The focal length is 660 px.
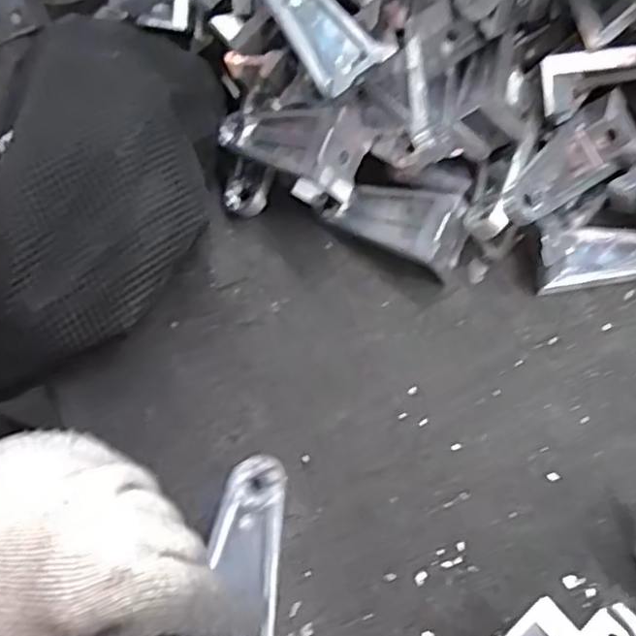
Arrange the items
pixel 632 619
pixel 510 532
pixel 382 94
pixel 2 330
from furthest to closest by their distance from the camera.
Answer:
pixel 382 94 → pixel 2 330 → pixel 510 532 → pixel 632 619

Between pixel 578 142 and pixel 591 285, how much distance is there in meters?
0.088

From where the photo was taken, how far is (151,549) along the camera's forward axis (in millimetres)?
254

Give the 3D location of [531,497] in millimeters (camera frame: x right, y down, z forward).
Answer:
(106, 88, 319)

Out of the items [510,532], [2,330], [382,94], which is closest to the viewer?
[510,532]

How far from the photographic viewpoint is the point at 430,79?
40.7 centimetres

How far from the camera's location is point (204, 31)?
0.446 meters

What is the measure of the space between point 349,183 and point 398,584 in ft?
0.724

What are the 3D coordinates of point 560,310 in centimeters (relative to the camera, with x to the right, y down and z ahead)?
(14.1, -0.5, 36.9)

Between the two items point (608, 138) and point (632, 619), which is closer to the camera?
point (632, 619)

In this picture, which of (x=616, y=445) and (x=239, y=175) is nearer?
(x=616, y=445)

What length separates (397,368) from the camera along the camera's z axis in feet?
1.192

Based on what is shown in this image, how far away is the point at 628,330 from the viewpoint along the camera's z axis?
359mm

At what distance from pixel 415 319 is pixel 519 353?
0.202 ft

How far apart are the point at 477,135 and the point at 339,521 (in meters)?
0.230

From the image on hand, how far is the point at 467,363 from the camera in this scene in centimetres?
35.9

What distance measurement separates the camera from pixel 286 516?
12.85 inches

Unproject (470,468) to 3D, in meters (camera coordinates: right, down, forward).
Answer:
(0.078, 0.076, 0.329)

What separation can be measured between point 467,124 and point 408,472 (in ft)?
0.649

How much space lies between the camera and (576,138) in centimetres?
38.3

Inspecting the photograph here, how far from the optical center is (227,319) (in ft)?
1.277

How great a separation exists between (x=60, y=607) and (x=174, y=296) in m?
0.200
